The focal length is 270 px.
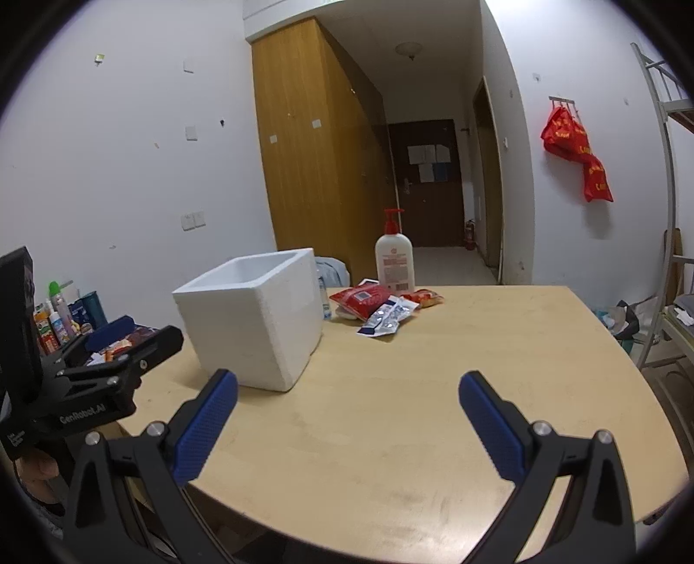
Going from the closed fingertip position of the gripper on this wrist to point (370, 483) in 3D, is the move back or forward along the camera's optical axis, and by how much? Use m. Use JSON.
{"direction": "forward", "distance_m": 0.078}

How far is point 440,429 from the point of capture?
25.6cm

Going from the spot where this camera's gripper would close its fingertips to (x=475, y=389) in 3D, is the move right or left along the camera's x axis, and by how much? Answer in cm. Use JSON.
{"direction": "right", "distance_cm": 4.9}

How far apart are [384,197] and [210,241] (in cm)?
231.9

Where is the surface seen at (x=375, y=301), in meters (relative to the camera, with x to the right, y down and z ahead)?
(0.054, 0.011, 0.521)

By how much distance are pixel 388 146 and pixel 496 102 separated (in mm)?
2314

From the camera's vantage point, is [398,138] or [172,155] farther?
[398,138]

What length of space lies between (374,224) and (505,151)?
1.455 meters

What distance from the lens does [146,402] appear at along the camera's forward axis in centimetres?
33.4

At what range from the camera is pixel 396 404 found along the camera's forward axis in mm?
307

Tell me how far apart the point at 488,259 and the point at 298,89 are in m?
2.689

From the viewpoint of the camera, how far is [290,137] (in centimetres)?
165.2

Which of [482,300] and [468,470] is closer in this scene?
[468,470]

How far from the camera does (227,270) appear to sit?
0.450 metres

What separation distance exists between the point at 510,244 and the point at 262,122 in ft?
7.269

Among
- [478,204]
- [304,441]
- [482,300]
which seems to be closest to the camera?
[304,441]

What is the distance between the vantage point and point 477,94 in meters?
1.912

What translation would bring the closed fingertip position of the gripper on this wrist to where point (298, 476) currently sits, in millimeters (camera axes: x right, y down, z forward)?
(-51, 148, 94)

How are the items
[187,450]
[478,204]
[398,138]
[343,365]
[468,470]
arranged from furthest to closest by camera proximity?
1. [398,138]
2. [478,204]
3. [343,365]
4. [468,470]
5. [187,450]

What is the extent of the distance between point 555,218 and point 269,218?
2023 millimetres

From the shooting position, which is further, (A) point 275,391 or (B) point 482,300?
(B) point 482,300

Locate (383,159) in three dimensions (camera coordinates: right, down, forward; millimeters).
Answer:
(474, -1794, 3175)

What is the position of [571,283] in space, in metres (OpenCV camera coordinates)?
(1.490, -0.083, 1.309)

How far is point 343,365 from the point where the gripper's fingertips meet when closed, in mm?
282

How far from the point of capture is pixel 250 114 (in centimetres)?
157.5

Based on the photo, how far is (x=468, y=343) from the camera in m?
0.396

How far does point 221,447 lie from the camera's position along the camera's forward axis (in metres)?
0.260
